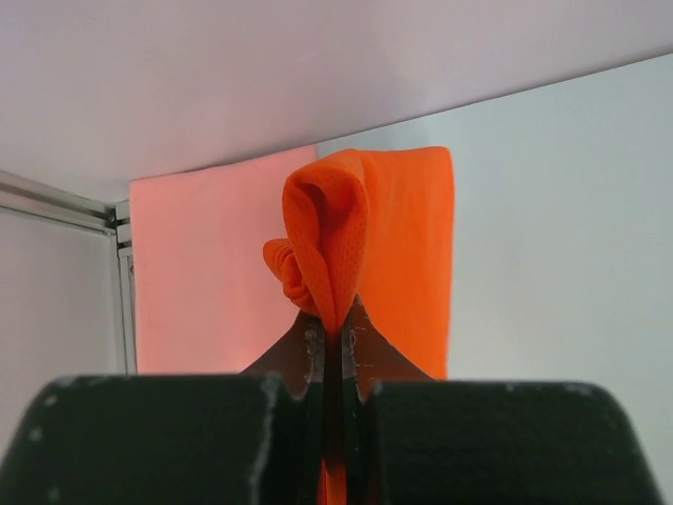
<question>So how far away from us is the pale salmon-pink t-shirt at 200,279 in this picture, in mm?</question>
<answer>around 425 mm</answer>
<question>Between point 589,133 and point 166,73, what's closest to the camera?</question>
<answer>point 166,73</answer>
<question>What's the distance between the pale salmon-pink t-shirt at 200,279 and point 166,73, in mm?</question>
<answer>around 207 mm</answer>
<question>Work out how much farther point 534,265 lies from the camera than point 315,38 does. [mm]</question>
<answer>around 85 mm</answer>
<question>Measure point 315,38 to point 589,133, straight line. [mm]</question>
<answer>around 262 mm</answer>
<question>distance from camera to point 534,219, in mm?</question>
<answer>around 372 mm</answer>
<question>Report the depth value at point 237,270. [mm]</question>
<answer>around 415 mm</answer>
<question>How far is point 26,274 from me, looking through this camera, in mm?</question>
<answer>around 419 mm</answer>
